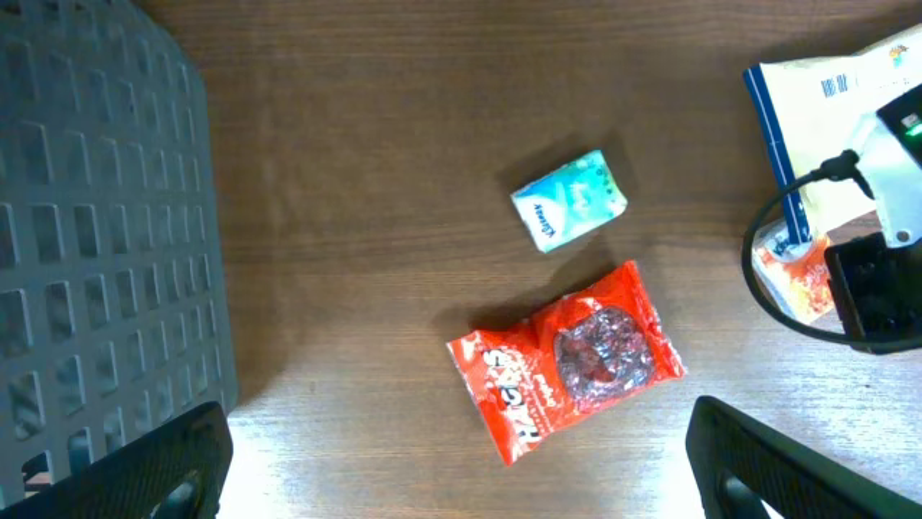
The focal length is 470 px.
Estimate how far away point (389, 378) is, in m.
0.407
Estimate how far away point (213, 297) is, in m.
0.372
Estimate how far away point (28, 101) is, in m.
0.203
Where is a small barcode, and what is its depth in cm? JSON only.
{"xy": [837, 84], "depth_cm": 34.0}
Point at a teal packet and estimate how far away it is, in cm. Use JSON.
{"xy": [568, 202], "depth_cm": 35.8}
